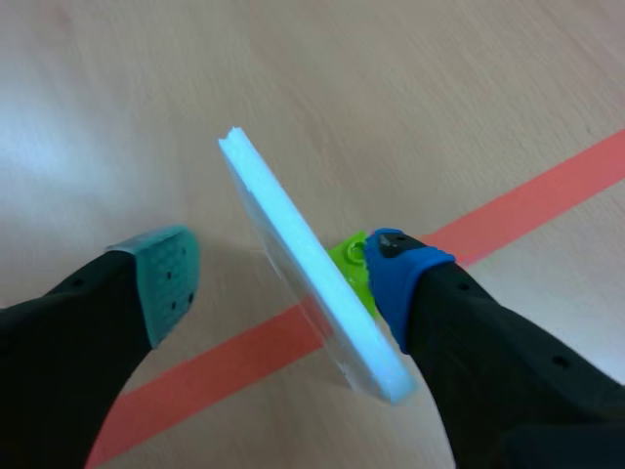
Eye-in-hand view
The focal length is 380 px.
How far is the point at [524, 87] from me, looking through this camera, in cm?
That's 21.2 cm.
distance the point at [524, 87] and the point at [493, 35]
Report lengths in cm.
Approximately 3.9 cm.
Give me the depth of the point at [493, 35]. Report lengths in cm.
Approximately 22.4 cm.
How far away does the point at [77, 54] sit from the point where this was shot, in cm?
22.3 cm.
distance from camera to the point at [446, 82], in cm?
Approximately 21.3 cm.
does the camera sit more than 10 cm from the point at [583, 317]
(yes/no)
Yes
